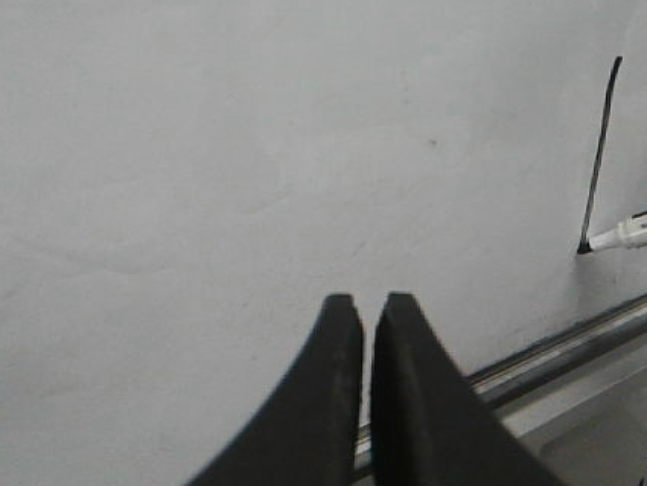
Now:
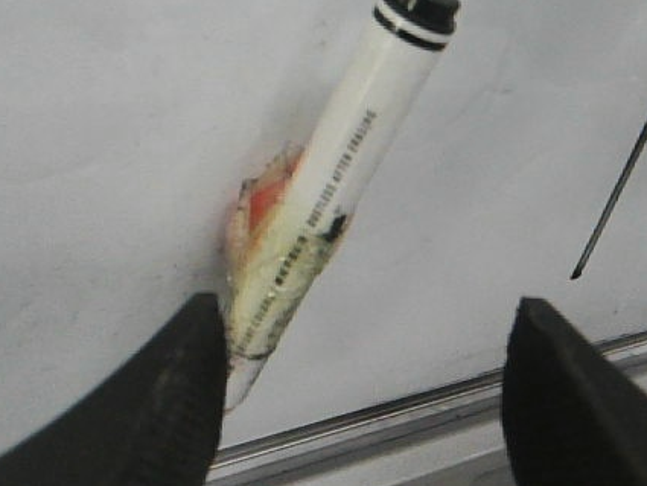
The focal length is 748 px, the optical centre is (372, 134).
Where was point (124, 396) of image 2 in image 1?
on the gripper
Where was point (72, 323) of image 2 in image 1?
[269, 319]
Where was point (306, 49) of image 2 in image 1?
[396, 106]
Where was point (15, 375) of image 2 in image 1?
[234, 366]
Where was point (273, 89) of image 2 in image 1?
[379, 134]
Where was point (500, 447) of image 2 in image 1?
[554, 415]
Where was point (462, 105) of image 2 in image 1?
[487, 130]
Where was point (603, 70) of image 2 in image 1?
[567, 94]
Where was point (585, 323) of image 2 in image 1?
[595, 293]
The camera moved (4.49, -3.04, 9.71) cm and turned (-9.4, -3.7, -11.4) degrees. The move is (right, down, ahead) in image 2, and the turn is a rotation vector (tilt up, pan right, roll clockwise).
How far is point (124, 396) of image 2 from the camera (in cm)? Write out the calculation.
Same point in image 1: it moves with the camera, so can't triangulate
Estimated depth ≈ 8.1 cm
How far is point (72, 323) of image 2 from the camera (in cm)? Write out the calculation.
Same point in image 1: (269, 319)
Lens distortion: small
With the camera's turn undone = (269, 319) rotated by (9.4, 3.7, 11.4) degrees = (298, 174)
Shift in x = 298 − 72 = 226 px
Pixels from centre = 298 − 372 = -74 px
Depth = (focal length × move right − pixels from centre × move ahead) / shift = (748 × 4.49 − (-74) × 9.71) / 226 = (3358.52 − (-718.54)) / 226 = 4077.06 / 226 = 18.0 cm
